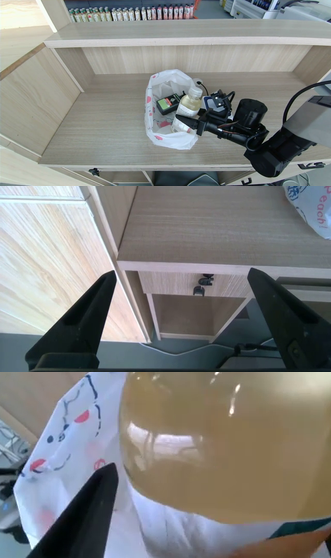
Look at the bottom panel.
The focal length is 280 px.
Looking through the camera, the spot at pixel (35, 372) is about 511 mm away.
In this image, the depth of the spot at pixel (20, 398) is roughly 511 mm.
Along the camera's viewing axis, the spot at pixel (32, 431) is 535 mm out.
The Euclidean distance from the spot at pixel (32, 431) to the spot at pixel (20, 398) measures 59 mm.
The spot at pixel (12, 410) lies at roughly 511 mm from the camera.
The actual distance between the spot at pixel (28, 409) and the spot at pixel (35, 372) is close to 64 mm.
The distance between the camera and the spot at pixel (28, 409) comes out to 521 mm.
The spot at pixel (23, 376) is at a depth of 506 mm.
